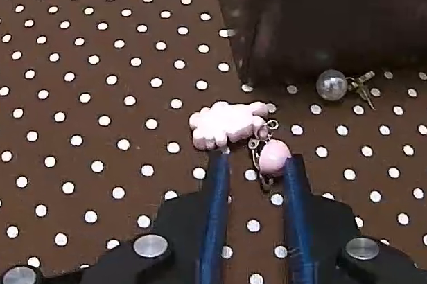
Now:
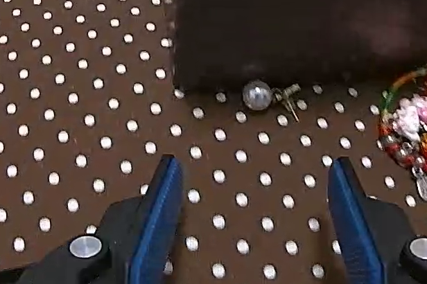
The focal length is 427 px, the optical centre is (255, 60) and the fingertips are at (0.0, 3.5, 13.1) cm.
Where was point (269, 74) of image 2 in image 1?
[340, 62]
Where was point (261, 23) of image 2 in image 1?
[336, 1]
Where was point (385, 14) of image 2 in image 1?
out of view
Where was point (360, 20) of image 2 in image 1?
out of view
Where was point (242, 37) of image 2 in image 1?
[318, 21]
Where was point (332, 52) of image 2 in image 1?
[399, 35]
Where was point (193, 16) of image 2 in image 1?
[270, 0]
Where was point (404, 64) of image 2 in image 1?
out of view
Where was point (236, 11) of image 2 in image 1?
out of view
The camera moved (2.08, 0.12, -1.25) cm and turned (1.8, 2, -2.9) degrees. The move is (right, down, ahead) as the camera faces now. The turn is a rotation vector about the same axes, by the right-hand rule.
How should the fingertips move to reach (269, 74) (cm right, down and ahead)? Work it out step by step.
Same point in image 1: (340, 62)
Lens distortion: small
Corrected for the turn = (340, 62) rotated by (-1.8, -2, 2.9) degrees = (324, 79)
Shift in x = 324 - 269 = 55 px
Pixels from centre = 324 - 255 = 69 px
Depth = (focal length * move right - pixels from centre * move ahead) / shift = (427 * 2.08 - 69 * (-1.25)) / 55 = (888.16 - (-86.25)) / 55 = 974.41 / 55 = 17.7 cm
Right of the camera = (x - centre x) * depth / focal length = (269 - 255) * 17.7 / 427 = 0.6 cm
Down from the camera = (y - centre y) * depth / focal length = (74 - 60) * 17.7 / 427 = 0.6 cm
Offset = (right, down, depth) - fingertips = (0.6, 0.6, 17.7) - (0.0, 3.5, 13.1) = (0.6, -2.9, 4.6) cm
Between the fingers? no
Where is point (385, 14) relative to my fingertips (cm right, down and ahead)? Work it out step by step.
Same point in image 1: out of view, so can't triangulate
Estimated depth ~ 15.4 cm
Right of the camera = (x - centre x) * depth / focal length = (385 - 255) * 15.4 / 427 = 4.7 cm
Down from the camera = (y - centre y) * depth / focal length = (14 - 60) * 15.4 / 427 = -1.7 cm
Offset = (right, down, depth) - fingertips = (4.7, -1.7, 15.4) - (0.0, 3.5, 13.1) = (4.7, -5.2, 2.3) cm
Between the fingers? no
